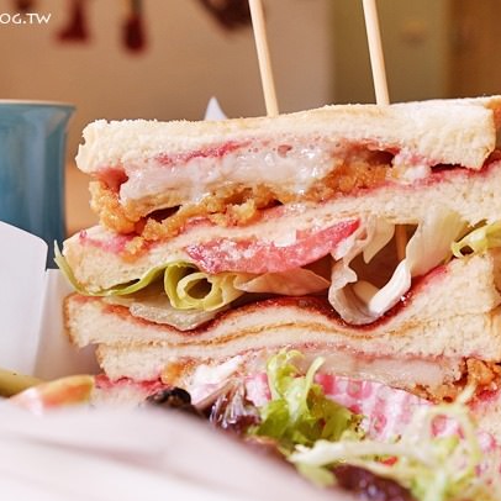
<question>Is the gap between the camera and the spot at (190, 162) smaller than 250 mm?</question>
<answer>no</answer>
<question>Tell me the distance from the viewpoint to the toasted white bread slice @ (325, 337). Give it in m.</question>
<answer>Somewhere near 0.369 m.</answer>
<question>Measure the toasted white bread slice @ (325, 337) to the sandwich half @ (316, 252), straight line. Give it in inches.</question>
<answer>I get 0.9 in.</answer>
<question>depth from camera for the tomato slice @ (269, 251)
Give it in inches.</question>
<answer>Close to 14.4 in.</answer>
